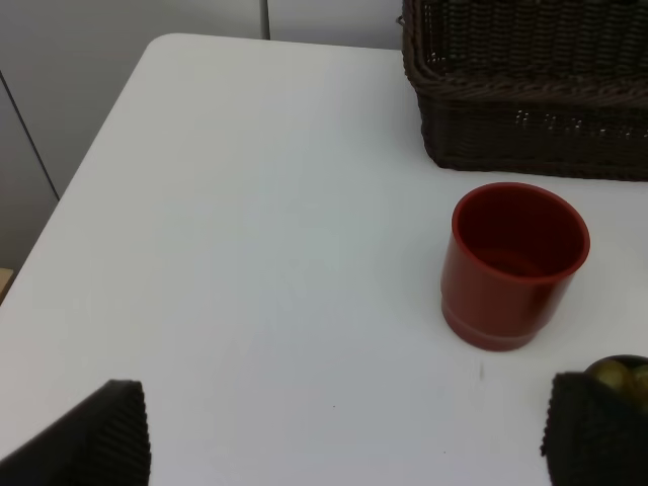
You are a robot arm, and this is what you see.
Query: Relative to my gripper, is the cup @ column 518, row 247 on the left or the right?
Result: right
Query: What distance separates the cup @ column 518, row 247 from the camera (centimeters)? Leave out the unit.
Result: 42.7
